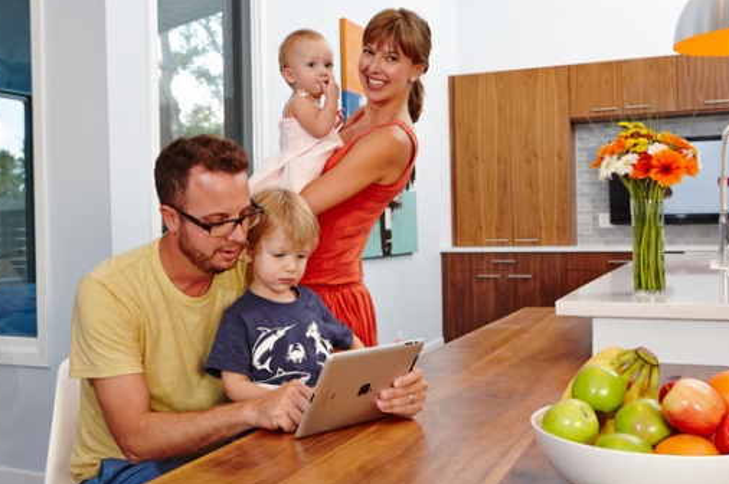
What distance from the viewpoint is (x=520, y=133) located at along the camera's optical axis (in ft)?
19.8

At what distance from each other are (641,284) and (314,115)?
1.00 metres

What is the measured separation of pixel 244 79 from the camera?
3851 mm

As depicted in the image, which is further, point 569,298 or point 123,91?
point 123,91

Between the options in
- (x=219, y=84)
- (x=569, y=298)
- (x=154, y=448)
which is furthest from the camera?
(x=219, y=84)

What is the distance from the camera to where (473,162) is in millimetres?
6201

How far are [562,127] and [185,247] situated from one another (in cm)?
470

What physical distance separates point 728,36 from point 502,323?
1788 millimetres

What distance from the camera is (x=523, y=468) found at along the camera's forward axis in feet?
3.94

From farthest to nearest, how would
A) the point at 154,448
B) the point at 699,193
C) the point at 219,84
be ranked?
the point at 699,193, the point at 219,84, the point at 154,448

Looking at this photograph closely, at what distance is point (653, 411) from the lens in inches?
39.7

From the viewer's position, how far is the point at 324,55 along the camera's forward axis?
2.48 meters

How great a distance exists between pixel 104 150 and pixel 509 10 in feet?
13.9

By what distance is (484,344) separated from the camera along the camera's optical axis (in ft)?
7.74

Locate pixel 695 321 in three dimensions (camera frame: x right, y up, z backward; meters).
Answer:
(0.84, -0.20, -2.16)

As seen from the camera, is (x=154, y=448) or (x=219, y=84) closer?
(x=154, y=448)

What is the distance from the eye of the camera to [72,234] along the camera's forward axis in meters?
3.06

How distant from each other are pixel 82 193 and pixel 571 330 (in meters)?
1.77

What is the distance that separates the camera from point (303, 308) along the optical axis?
5.54 ft

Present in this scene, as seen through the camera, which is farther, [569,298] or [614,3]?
[614,3]

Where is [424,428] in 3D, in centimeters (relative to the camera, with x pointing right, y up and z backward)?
(10, -31, -143)

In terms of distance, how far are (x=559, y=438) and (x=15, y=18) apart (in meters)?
2.97

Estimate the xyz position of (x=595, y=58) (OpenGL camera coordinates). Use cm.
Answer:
(168, 133, -613)
